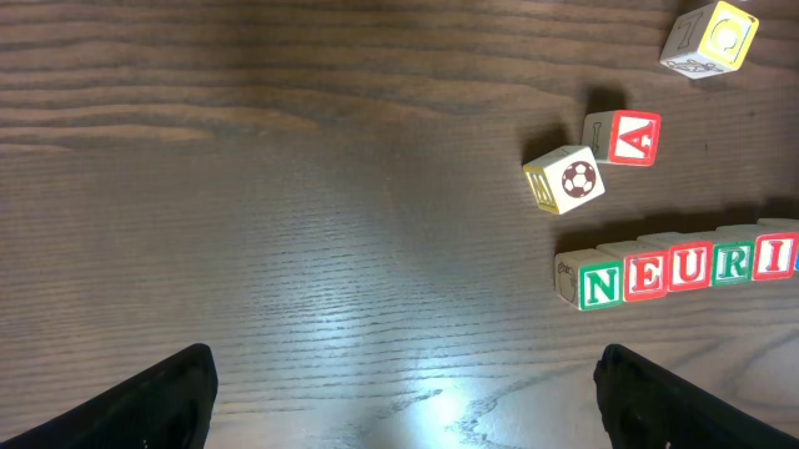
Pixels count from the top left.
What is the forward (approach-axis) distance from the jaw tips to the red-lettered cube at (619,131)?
~16.0 centimeters
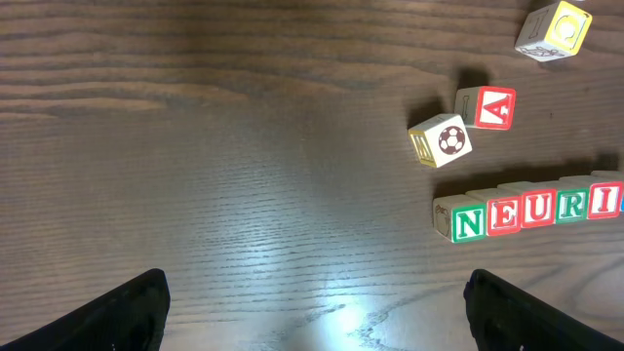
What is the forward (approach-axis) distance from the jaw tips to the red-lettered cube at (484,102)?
~16.0 centimeters
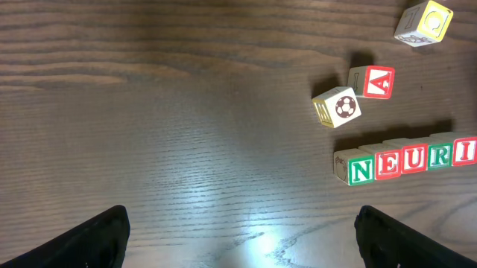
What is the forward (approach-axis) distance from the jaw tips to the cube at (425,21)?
~18.1 centimeters
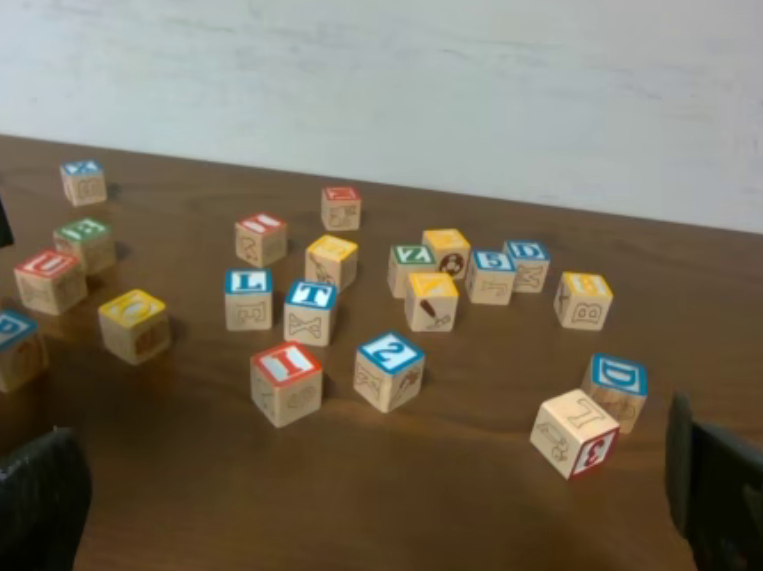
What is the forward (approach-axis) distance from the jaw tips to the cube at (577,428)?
~16.6 centimeters
